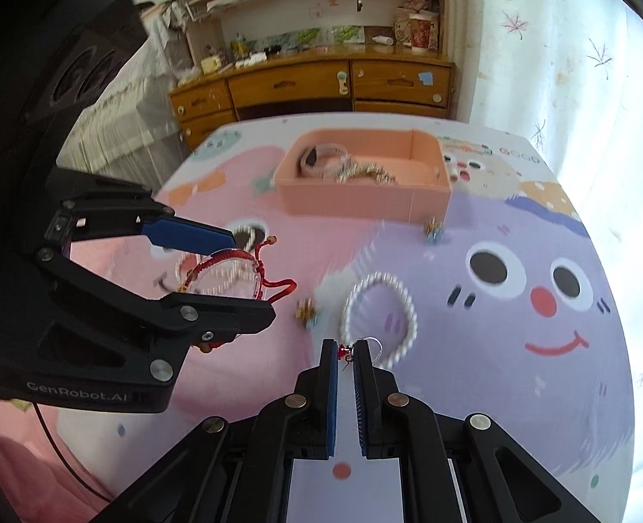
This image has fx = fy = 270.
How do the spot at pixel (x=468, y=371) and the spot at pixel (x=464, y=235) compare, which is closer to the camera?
The spot at pixel (x=468, y=371)
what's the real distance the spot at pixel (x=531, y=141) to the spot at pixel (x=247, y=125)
58.6 centimetres
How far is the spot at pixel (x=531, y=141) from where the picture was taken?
36.7 centimetres
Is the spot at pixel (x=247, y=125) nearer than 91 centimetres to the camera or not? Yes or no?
Yes
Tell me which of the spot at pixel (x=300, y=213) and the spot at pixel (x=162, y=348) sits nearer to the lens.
The spot at pixel (x=162, y=348)
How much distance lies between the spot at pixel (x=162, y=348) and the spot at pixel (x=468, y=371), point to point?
19.2 centimetres
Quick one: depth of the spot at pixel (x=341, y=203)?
26.0 centimetres
